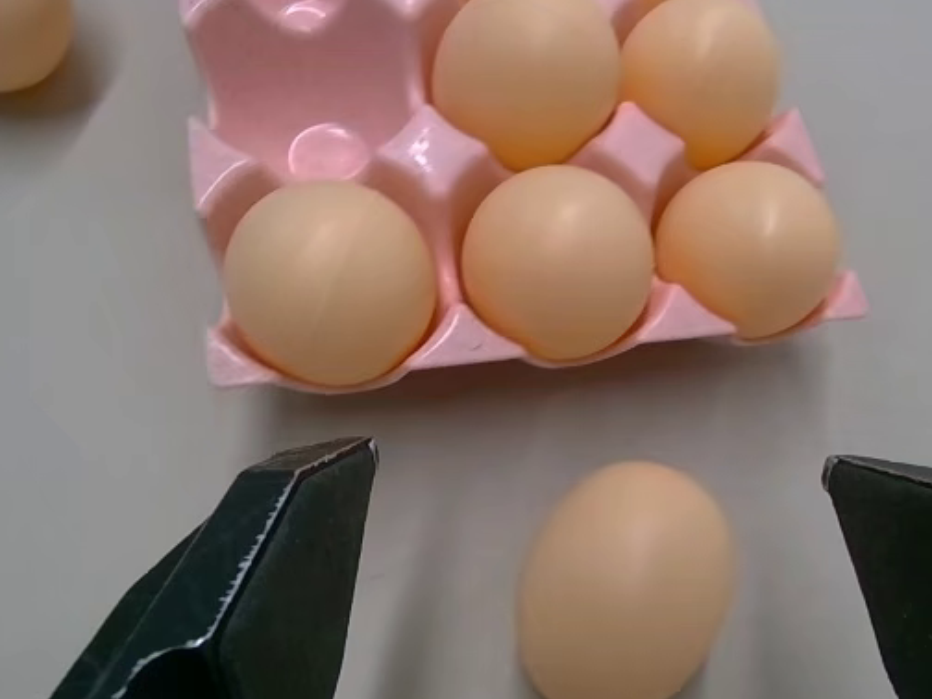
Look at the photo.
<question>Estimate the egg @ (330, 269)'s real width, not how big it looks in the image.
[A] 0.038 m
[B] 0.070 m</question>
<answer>A</answer>
